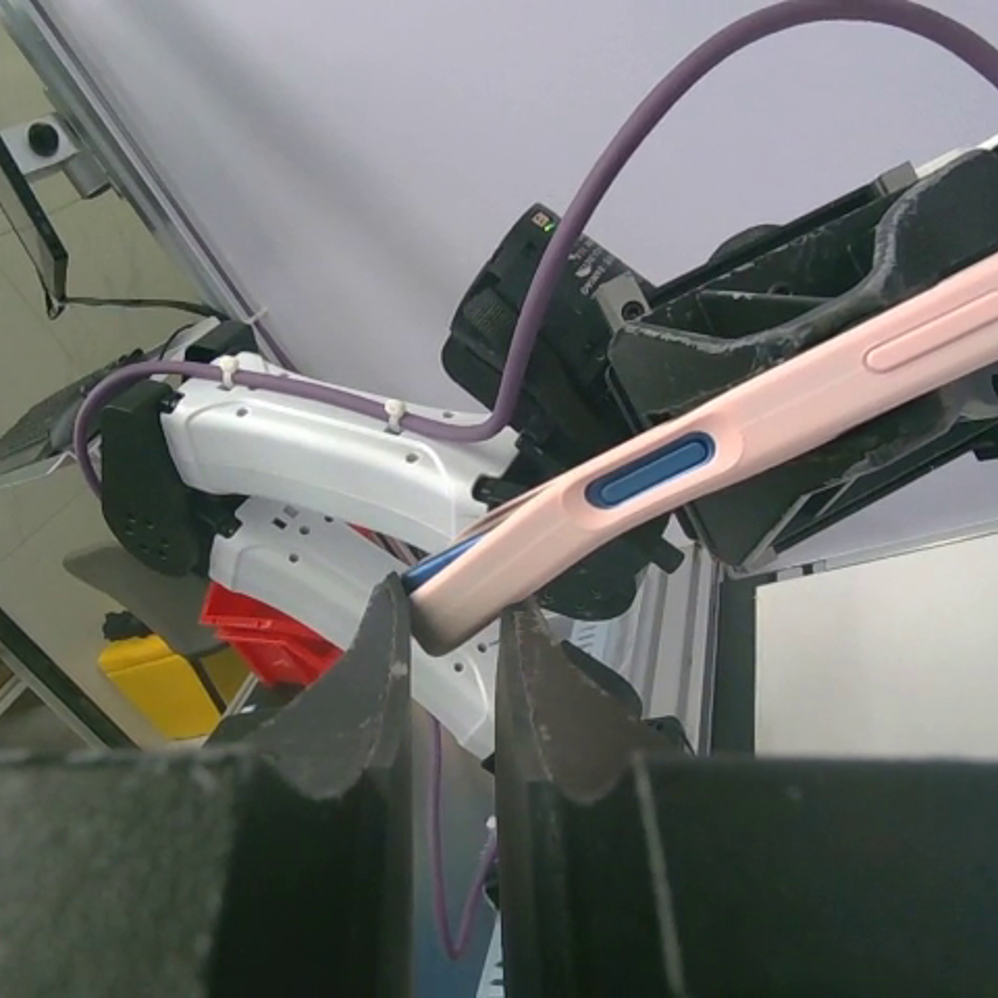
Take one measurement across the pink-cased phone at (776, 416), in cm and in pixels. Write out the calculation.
True size ≈ 1.3 cm
Edges: (757, 377), (796, 455)
Apparent size = √((796 − 757)² + (455 − 377)²) = 87 px
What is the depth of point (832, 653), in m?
0.566
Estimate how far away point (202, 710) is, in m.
2.561
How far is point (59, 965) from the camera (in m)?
0.029
